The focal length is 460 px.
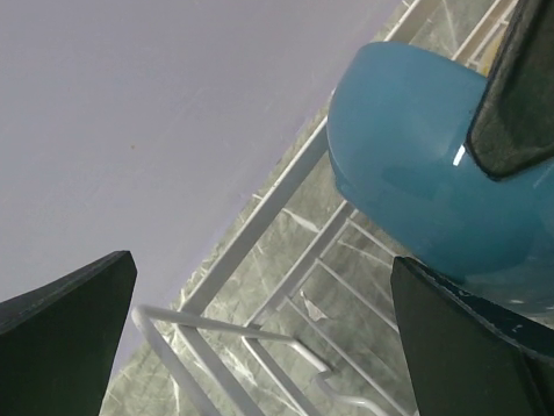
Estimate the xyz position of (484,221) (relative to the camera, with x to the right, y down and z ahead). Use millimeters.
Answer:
(52, 3, 113)

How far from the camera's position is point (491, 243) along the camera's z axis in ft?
0.38

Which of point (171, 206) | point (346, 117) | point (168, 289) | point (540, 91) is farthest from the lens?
point (168, 289)

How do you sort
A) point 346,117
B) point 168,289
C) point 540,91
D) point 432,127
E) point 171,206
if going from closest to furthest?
point 540,91
point 432,127
point 346,117
point 171,206
point 168,289

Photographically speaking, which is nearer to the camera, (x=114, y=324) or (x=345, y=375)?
(x=114, y=324)

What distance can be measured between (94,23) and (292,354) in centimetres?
20.6

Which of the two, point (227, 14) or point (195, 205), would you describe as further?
point (195, 205)

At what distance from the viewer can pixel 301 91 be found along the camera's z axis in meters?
0.31

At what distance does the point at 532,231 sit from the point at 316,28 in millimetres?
218

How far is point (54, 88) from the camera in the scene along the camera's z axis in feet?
0.67

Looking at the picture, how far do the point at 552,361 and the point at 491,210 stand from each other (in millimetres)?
53

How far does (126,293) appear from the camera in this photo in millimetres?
141

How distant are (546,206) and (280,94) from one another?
0.21 meters

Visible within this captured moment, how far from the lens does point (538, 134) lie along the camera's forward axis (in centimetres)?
9.5

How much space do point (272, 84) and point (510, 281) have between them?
8.09 inches

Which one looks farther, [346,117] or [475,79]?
[346,117]

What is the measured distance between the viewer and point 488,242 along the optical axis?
115 mm

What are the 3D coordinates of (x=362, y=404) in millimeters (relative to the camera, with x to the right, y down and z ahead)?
(47, 107, 245)

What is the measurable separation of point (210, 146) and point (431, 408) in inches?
8.25

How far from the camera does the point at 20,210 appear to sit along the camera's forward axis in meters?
0.23

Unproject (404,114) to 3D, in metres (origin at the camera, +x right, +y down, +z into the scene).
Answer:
(0.034, -0.025, 0.119)

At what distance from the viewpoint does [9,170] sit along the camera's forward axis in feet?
0.69

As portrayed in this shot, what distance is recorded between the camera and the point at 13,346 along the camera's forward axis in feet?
0.27
